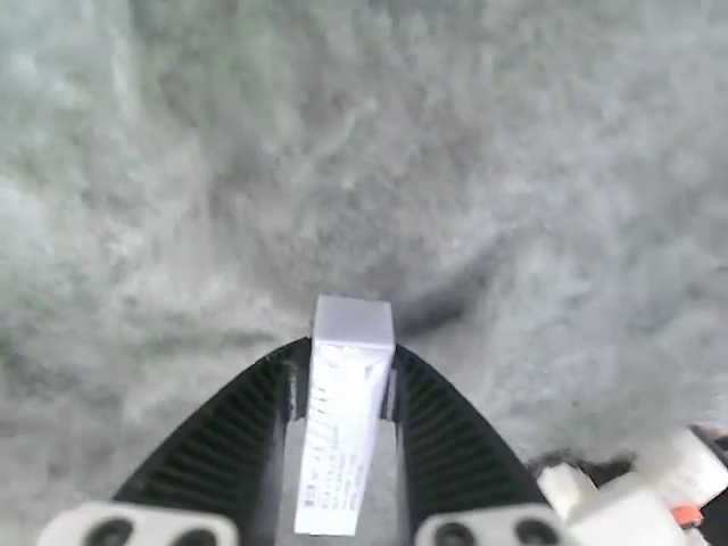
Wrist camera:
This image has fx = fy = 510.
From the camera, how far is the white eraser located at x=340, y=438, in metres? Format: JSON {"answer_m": 0.127}
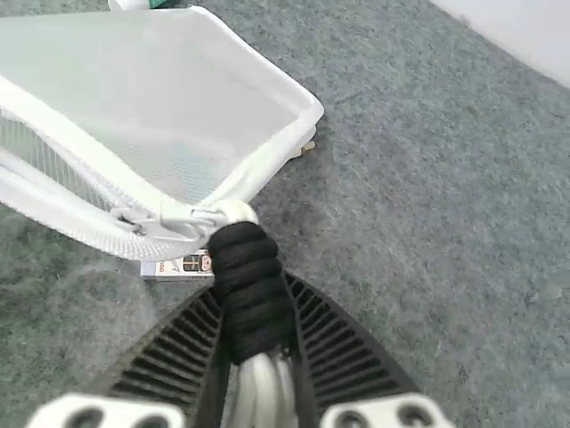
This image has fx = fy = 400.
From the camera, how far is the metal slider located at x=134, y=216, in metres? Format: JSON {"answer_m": 0.118}
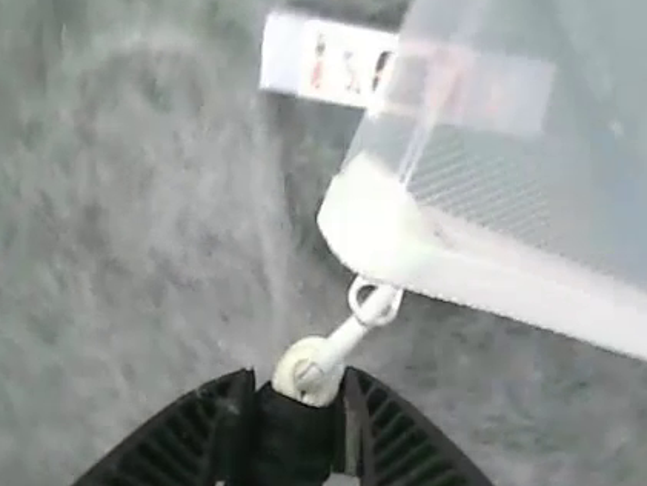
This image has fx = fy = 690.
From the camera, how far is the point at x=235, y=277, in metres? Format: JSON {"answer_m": 0.177}
